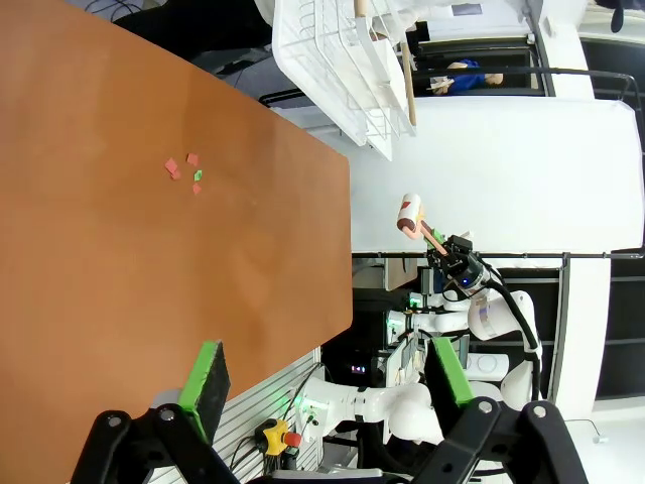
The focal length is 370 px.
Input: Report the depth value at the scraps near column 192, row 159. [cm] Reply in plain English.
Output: Depth: 53.8 cm.
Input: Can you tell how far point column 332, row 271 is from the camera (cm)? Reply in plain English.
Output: It's 109.8 cm away.
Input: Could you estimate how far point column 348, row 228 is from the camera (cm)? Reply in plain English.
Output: It's roughly 124.6 cm from the lens.
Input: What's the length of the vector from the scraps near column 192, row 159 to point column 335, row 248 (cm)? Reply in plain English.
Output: Just about 64.8 cm.
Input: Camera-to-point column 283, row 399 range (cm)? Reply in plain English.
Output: About 95.9 cm.
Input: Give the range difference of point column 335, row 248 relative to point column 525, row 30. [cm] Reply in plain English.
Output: Something like -146.5 cm.
